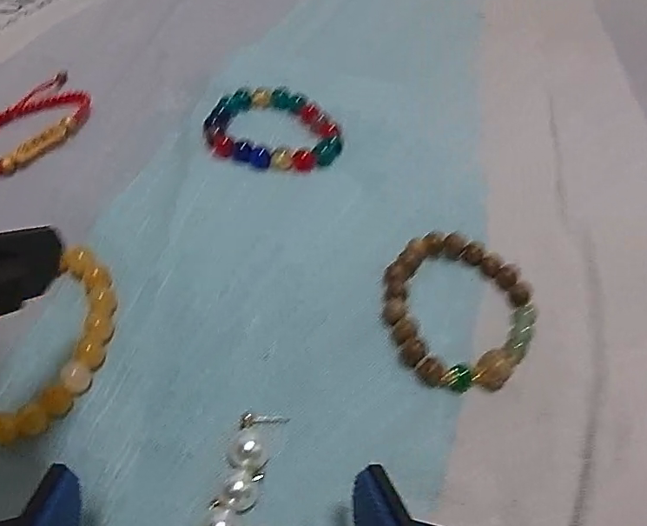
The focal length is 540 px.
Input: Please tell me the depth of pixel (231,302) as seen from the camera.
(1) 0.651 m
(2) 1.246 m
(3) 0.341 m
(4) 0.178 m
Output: 4
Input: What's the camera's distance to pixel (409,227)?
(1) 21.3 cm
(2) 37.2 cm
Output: 1
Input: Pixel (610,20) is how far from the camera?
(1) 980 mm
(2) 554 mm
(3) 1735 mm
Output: 2
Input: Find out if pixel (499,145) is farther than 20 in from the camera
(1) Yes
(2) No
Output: 2
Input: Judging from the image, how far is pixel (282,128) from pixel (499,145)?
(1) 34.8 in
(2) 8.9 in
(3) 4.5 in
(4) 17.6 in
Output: 3
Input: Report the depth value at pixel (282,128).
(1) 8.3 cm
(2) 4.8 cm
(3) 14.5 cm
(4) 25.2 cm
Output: 4
